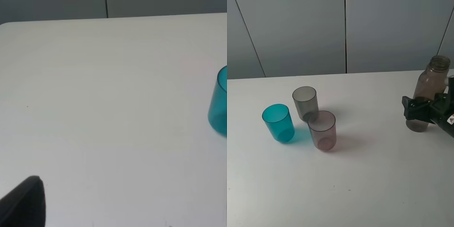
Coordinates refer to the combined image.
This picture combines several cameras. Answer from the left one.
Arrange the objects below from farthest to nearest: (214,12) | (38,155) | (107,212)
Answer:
(214,12) > (38,155) > (107,212)

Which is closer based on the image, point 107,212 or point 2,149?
point 107,212

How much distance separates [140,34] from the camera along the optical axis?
23.68 inches

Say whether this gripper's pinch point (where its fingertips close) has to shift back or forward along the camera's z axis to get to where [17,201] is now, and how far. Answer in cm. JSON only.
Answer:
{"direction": "back", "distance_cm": 2.4}

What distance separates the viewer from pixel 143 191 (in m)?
0.362

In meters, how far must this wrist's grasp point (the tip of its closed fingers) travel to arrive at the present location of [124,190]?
0.261

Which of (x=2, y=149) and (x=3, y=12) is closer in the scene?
(x=2, y=149)

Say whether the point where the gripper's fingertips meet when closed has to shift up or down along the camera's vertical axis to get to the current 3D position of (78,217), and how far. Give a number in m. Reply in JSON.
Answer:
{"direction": "down", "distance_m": 0.115}

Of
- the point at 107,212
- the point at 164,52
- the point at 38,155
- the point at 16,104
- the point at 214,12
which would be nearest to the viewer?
the point at 107,212

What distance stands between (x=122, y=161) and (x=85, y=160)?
0.204 feet

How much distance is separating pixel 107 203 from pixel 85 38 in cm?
42.0

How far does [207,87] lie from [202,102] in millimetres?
43

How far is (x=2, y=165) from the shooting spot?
404mm

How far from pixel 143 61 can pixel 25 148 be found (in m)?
0.310

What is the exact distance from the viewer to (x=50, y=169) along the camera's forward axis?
394 millimetres

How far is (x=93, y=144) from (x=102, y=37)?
0.318 metres

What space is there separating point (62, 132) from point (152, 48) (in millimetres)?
300

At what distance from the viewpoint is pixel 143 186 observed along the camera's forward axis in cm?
36.6

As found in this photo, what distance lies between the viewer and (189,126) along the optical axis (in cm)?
42.3

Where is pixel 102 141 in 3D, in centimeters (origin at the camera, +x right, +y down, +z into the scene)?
(-2.0, 4.9, 41.8)

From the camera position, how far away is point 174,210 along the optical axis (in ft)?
1.127

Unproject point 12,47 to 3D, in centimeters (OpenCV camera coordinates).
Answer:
(-25.5, -16.8, 60.2)

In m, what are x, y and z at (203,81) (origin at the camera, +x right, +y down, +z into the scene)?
(0.191, -0.069, 0.488)

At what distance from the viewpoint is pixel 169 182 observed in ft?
1.205

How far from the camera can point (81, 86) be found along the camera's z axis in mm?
502

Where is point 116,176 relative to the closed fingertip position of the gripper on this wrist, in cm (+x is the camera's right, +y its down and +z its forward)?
(-0.5, 6.6, 26.1)

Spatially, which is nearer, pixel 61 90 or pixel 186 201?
pixel 186 201
